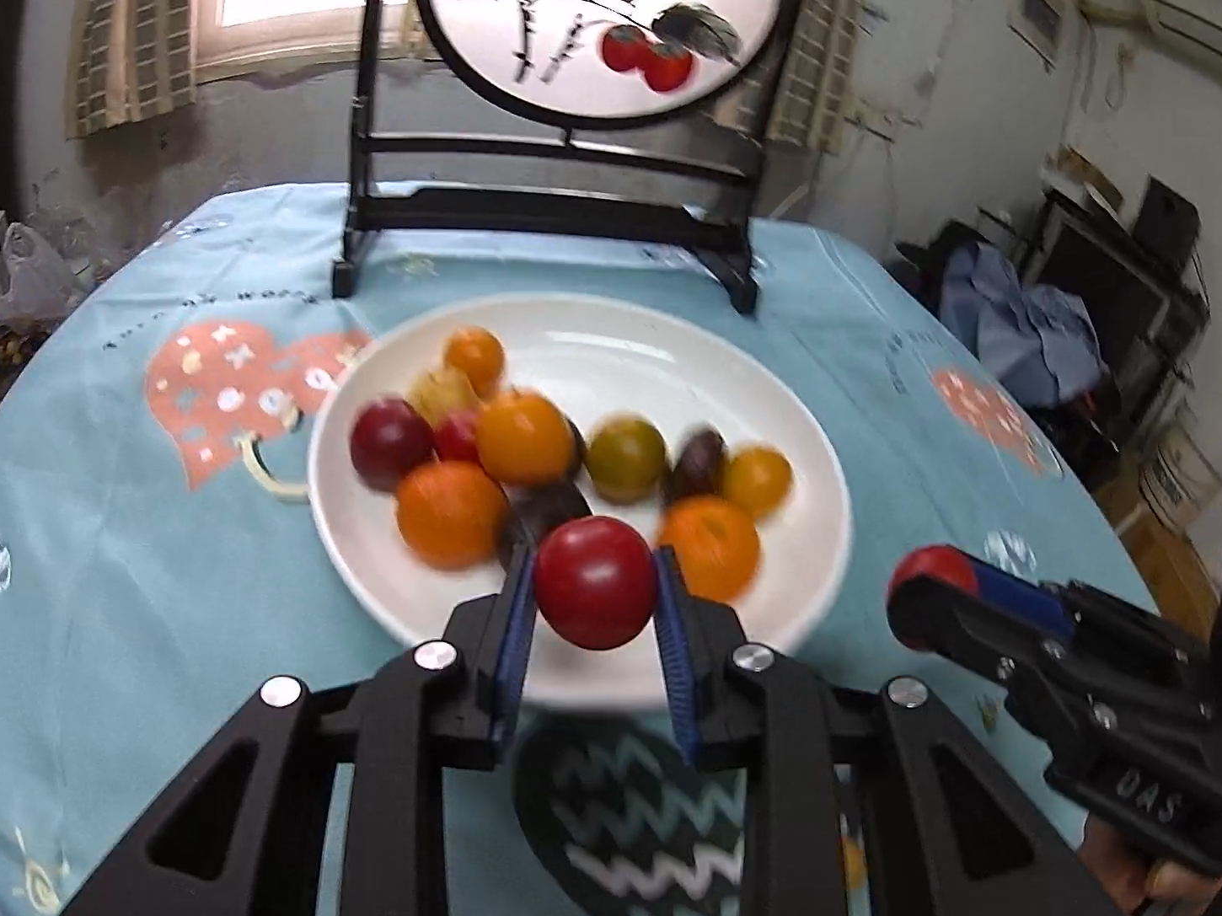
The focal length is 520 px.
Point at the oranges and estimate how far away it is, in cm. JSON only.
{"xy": [451, 512], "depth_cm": 18.6}
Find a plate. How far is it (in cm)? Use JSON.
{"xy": [811, 483], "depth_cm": 25.0}
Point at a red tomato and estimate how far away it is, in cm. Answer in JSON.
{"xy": [597, 581], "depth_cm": 10.7}
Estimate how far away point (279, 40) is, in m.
0.674
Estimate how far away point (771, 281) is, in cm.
50.0
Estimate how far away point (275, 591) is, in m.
0.176
